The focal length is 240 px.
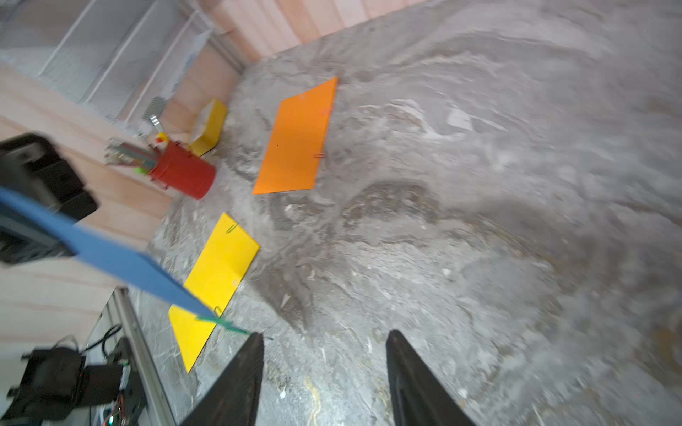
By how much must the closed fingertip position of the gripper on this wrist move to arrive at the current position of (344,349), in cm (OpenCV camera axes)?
(1.7, 8.6, 15.4)

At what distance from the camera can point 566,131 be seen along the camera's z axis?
0.687 ft

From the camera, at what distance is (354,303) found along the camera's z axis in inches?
10.30

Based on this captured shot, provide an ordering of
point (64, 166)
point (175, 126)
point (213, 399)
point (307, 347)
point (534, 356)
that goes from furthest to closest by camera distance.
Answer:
point (175, 126), point (307, 347), point (64, 166), point (534, 356), point (213, 399)

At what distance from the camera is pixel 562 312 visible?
0.559 ft

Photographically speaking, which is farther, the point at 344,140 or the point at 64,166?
the point at 344,140

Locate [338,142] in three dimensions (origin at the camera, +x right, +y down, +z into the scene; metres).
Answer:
(0.018, -0.101, 0.378)

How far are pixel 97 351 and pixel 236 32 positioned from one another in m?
0.851

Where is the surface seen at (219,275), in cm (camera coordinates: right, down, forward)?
(-19.1, 10.8, 42.3)

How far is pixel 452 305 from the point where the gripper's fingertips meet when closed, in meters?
0.161

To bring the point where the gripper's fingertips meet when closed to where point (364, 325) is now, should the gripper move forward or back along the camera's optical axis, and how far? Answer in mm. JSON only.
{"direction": "forward", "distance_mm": 152}

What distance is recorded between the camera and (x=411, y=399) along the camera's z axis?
0.236 ft

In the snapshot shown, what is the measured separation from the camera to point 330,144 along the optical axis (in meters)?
0.388

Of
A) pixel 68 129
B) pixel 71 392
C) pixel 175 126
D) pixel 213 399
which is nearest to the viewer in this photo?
pixel 213 399

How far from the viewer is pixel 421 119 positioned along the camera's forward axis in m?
0.303

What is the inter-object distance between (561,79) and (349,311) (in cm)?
30.0

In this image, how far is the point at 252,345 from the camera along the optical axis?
3.35 inches

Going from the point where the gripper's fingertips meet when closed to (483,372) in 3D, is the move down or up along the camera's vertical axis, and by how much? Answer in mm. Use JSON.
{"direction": "down", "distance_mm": 65}

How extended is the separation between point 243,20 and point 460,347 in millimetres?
768

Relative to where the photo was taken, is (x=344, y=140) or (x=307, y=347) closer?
(x=307, y=347)

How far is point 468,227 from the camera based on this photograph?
0.226 metres

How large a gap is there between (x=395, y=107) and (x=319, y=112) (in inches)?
6.07

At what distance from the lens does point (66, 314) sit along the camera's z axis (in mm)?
622

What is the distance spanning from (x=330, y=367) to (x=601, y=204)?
0.268m

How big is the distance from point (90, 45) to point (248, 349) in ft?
2.365

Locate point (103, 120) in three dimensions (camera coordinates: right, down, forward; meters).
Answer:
(-0.552, -0.206, 0.586)

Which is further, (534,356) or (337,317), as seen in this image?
(337,317)
